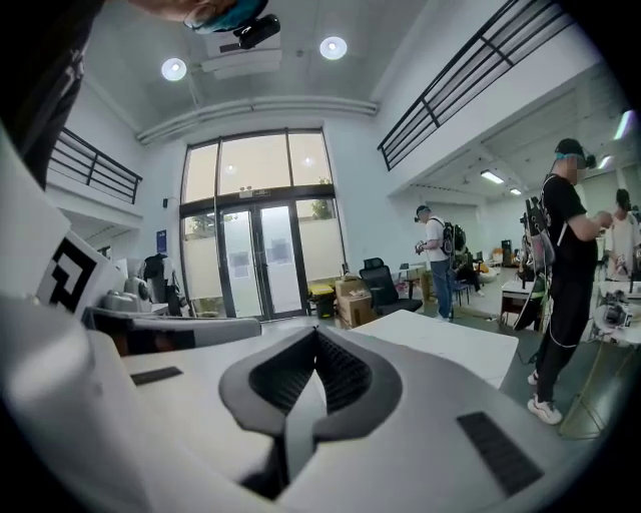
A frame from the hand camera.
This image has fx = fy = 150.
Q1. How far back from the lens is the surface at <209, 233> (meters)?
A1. 2.766 meters.

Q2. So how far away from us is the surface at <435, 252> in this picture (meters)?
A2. 1.853 meters.

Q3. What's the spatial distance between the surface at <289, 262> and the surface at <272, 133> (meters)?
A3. 3.217 meters.

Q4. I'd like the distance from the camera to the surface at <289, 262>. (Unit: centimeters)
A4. 307.7 centimeters.

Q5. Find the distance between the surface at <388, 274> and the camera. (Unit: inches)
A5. 87.3 inches.

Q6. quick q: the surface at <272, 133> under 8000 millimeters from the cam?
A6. Yes.

